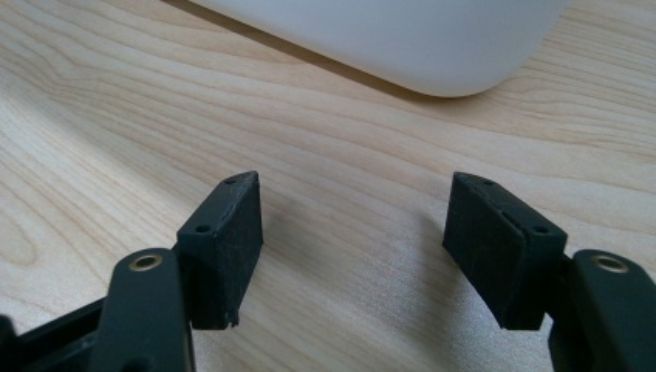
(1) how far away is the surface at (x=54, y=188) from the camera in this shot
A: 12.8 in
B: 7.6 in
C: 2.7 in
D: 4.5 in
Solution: D
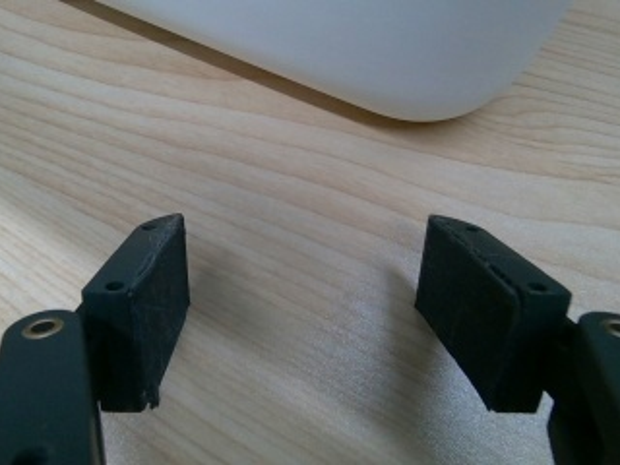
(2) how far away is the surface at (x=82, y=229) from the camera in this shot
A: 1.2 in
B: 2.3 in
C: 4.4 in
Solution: C
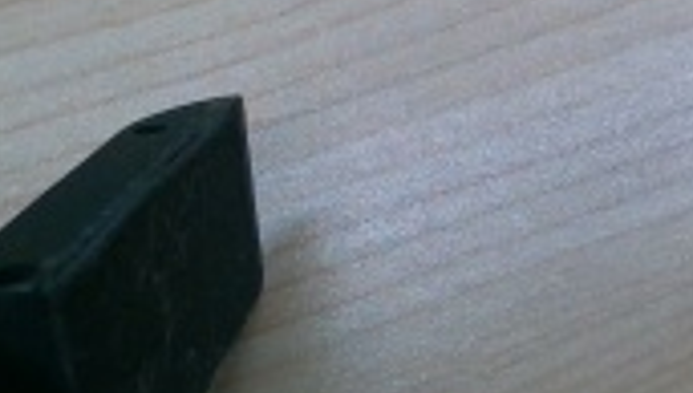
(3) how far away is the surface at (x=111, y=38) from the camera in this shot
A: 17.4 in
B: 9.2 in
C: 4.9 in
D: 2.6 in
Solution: C
